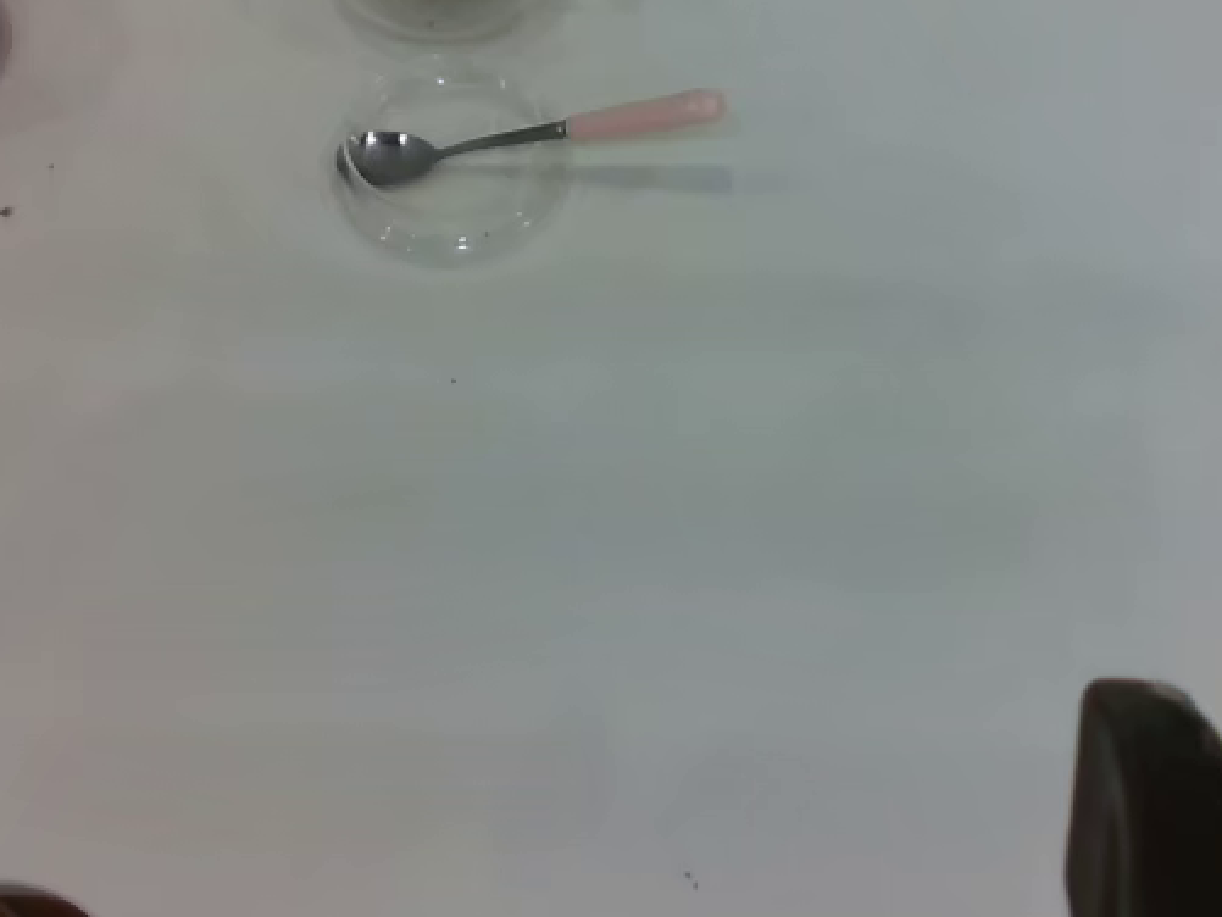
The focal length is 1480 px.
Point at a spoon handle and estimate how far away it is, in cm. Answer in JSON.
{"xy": [693, 108], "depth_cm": 56.8}
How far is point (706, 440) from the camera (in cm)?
51.6
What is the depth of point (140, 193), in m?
0.563
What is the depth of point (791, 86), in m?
0.591
